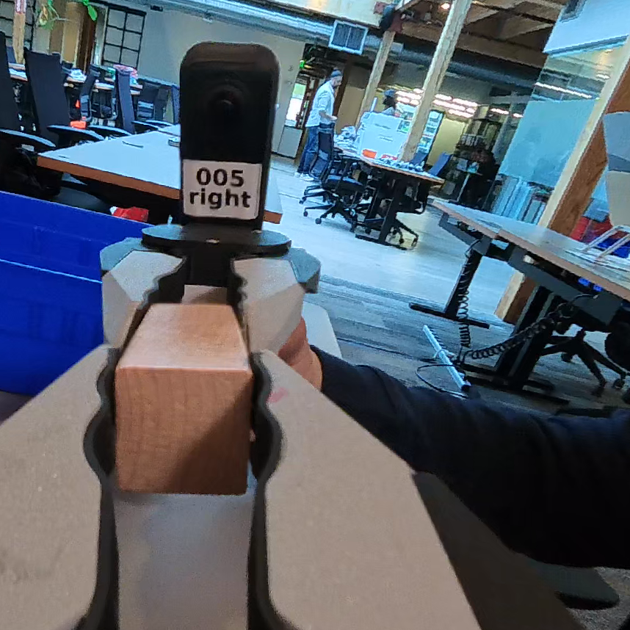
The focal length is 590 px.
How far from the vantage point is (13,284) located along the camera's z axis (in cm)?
36.3

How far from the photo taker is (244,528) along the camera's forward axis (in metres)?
0.34

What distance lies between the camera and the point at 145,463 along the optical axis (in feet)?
0.39

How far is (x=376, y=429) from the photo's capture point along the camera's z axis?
412mm

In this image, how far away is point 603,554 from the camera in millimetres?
464

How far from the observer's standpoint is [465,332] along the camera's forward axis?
382.3cm

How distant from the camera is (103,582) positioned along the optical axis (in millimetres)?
67

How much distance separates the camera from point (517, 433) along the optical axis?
1.533ft

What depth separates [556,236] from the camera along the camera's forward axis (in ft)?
11.35
